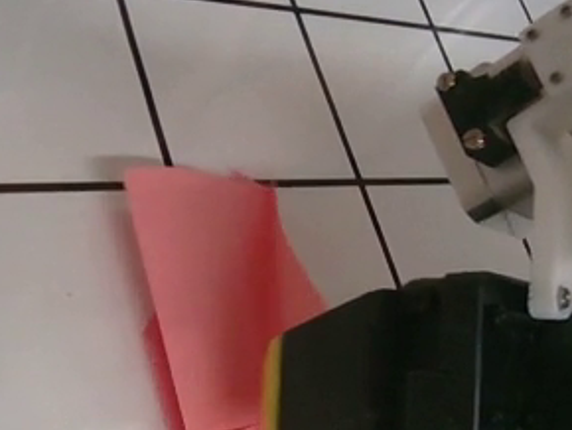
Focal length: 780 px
camera-nearest of the spot at (111, 267) and the spot at (267, 83):
The spot at (111, 267).
the spot at (52, 190) distance to camera:
28 centimeters.
more distant of the spot at (251, 316) / the spot at (81, 377):
The spot at (251, 316).
the spot at (267, 83) / the spot at (81, 377) distance:
18 centimeters.
